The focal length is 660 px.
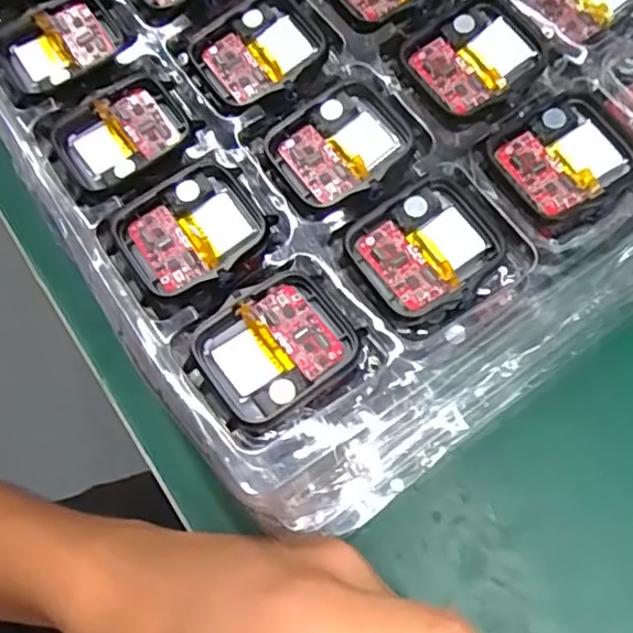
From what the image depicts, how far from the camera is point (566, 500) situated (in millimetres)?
264

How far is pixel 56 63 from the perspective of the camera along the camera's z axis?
242 mm

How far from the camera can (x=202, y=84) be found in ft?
0.769

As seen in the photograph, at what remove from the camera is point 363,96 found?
0.222 meters

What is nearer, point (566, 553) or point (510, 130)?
point (510, 130)

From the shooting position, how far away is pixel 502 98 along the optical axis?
0.213 metres

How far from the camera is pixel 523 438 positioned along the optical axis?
0.270 m

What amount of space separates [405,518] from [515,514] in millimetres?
44

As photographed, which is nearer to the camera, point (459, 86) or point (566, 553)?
point (459, 86)

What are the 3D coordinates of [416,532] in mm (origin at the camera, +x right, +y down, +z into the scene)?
(41, 88, 269)

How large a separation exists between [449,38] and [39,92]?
144 millimetres

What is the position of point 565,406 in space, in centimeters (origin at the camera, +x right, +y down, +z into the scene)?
(10.3, 3.7, 27.1)

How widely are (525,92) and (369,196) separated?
6.3 centimetres

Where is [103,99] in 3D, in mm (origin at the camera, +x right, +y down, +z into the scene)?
(-74, -75, 231)

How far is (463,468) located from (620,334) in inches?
3.53

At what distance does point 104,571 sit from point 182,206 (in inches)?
5.05

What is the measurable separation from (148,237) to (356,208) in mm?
67

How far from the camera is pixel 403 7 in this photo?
0.227m

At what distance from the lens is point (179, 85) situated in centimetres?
23.3

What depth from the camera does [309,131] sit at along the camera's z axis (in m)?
0.218

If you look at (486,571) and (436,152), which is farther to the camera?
(486,571)
